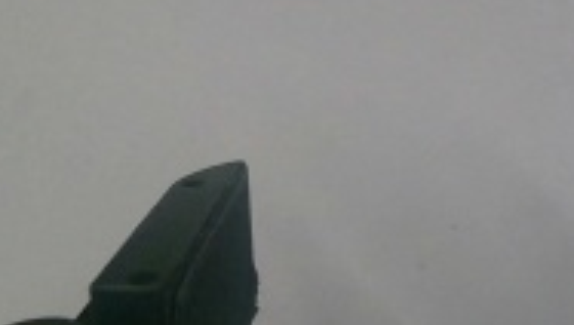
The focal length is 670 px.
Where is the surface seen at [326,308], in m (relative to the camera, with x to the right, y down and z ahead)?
(0.009, 0.032, 0.148)

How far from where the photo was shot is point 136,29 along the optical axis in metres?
0.209

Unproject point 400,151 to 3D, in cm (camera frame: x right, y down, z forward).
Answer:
(3.0, -0.3, 17.2)

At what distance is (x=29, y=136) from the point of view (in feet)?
0.614

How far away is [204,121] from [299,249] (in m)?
0.048

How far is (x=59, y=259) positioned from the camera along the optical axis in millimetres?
163

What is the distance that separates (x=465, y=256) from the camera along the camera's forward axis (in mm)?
152

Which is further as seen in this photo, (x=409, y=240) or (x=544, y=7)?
(x=544, y=7)

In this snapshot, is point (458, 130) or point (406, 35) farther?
point (406, 35)

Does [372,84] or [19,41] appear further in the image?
[19,41]

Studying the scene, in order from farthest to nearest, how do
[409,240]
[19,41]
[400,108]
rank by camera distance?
[19,41], [400,108], [409,240]

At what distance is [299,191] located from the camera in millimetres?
167

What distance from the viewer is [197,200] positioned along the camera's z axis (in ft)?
0.285

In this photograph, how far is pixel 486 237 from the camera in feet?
0.506

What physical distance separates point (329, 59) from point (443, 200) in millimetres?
57

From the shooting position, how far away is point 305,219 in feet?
0.534

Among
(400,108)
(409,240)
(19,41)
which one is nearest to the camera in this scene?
(409,240)

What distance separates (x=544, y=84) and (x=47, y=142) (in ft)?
0.446

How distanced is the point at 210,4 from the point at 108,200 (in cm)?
7.5

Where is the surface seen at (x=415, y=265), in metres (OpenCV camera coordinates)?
(0.030, 0.024, 0.152)

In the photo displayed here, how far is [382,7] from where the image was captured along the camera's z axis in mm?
205

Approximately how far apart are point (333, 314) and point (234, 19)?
0.333 feet
